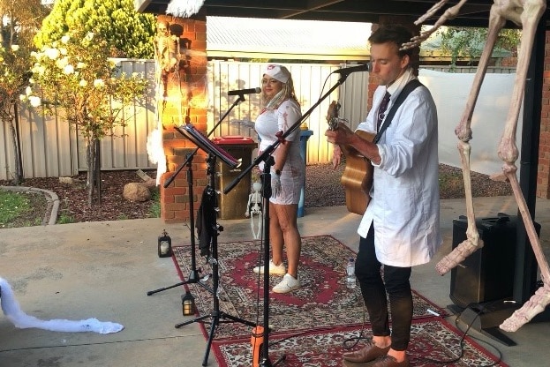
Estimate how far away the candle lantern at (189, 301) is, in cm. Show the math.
Edges: (187, 291), (189, 315)
Actual size across the view ≈ 17.7 cm
Size in pixels = √((189 - 187)² + (315 - 291)²) = 24 px
Focal length ≈ 570 px
Depth = focal length · actual size / size in pixels = 570 · 17.7 / 24 = 420.4 cm
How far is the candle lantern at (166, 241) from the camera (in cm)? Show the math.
Edges: (164, 229), (164, 257)
Actual size across the view ≈ 26.6 cm
Size in pixels = 257 - 229 = 28 px
Depth = focal length · actual size / size in pixels = 570 · 26.6 / 28 = 541.5 cm
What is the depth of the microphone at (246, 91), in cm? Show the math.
Edges: (227, 93), (261, 90)
Actual size across the view ≈ 26.4 cm
Size in pixels = √((261 - 227)² + (93 - 90)²) = 34 px
Depth = focal length · actual size / size in pixels = 570 · 26.4 / 34 = 442.6 cm
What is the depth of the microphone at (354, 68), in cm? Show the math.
Edges: (333, 72), (370, 65)
Actual size across the view ≈ 20.1 cm
Size in pixels = √((370 - 333)² + (72 - 65)²) = 38 px
Depth = focal length · actual size / size in pixels = 570 · 20.1 / 38 = 301.5 cm
